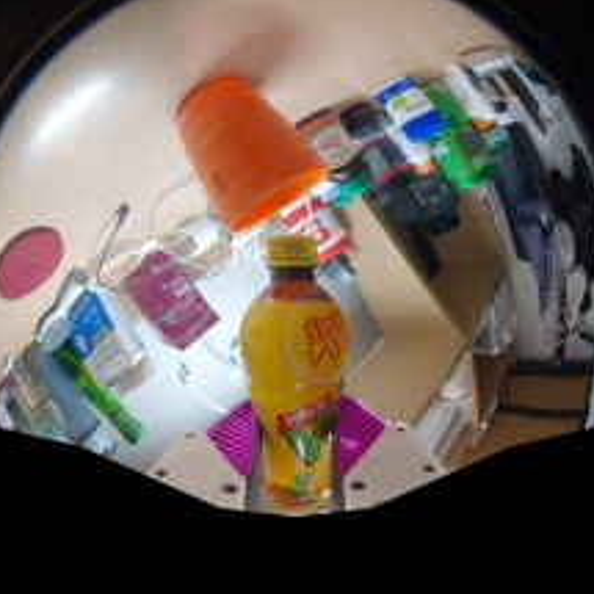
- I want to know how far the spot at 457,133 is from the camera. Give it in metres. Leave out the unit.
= 0.214
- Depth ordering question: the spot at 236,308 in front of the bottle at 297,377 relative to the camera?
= no
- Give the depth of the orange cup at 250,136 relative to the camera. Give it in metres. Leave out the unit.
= 0.099
